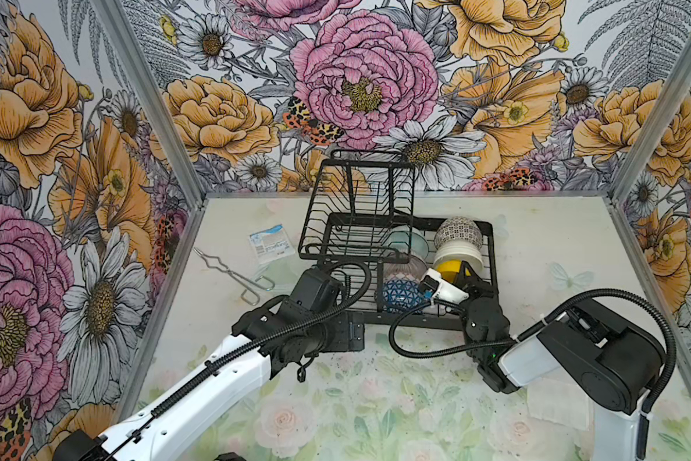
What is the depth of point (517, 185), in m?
1.274
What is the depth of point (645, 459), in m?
0.600
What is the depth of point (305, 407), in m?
0.869
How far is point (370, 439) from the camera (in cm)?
83.1
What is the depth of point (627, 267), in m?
1.098
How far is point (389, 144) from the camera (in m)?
1.153
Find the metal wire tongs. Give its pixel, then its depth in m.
(262, 281), 1.058 m
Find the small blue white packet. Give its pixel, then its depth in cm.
(270, 244), 112.0 cm
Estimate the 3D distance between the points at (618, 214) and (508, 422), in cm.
72.2
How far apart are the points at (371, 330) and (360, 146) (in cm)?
47.9
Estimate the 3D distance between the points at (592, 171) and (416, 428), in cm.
84.5
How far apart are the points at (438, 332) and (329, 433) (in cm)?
30.2
